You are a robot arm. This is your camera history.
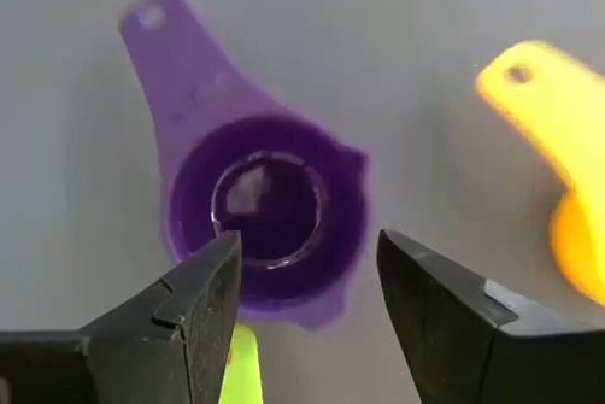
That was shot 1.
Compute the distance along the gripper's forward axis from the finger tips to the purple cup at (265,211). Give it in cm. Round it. 6 cm
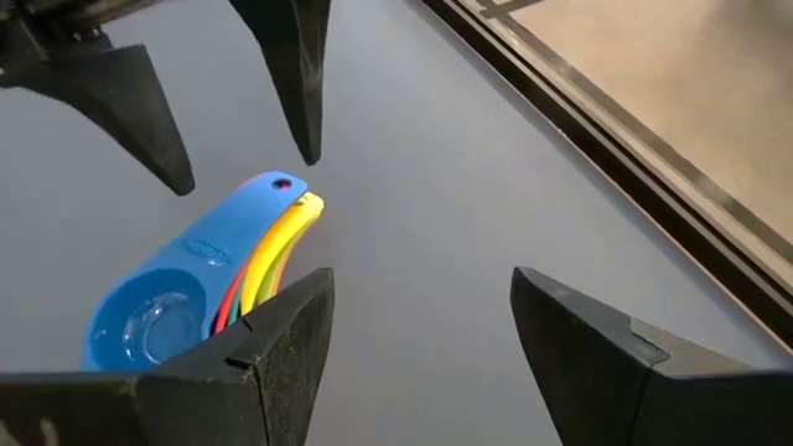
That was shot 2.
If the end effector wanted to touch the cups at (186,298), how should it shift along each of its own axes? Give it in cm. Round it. 10 cm left; 3 cm down; 6 cm forward
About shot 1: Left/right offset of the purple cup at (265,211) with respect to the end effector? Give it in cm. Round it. 2 cm left
